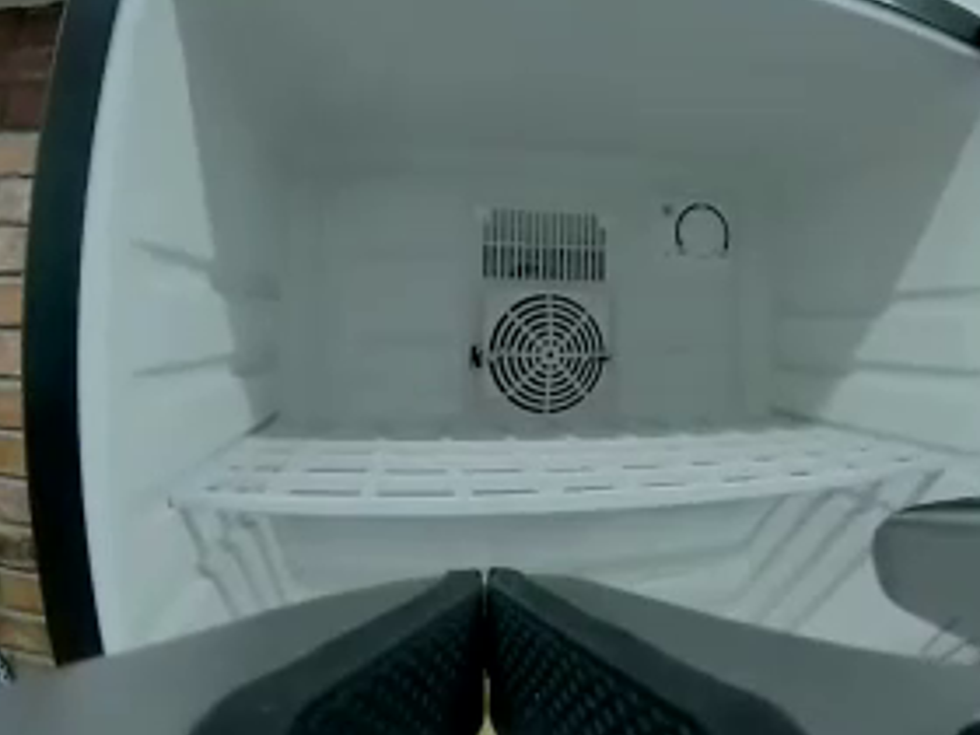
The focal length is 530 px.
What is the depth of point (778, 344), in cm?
36.5
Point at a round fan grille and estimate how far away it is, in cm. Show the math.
Location: (544, 355)
Edges: (504, 311), (585, 393)
Span in pixels = √((585 - 504)² + (393 - 311)²) = 115 px
Physical span ≈ 8.2 cm
Distance = focal length · physical span / span in pixels = 530 · 8.2 / 115 = 37.8 cm
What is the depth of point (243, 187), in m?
0.239
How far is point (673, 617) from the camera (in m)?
0.082
